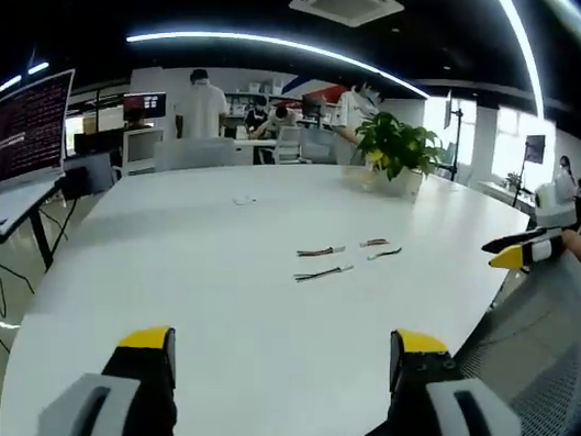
The distance between the camera and the point at x=145, y=242 comes out to 40 cm.
The distance between the camera and the point at x=278, y=176 comes out to 102 cm.
The distance between the camera and the point at x=295, y=135 comes out to 308 cm.
The distance between the camera and the point at x=241, y=52 comes out to 445 cm.
The distance between the camera and the point at x=275, y=67 comes out to 525 cm.
The distance between the camera and the point at x=382, y=48 comes out to 373 cm.
A straight line from the point at x=382, y=48 to the point at x=278, y=176 would be 486 cm long.
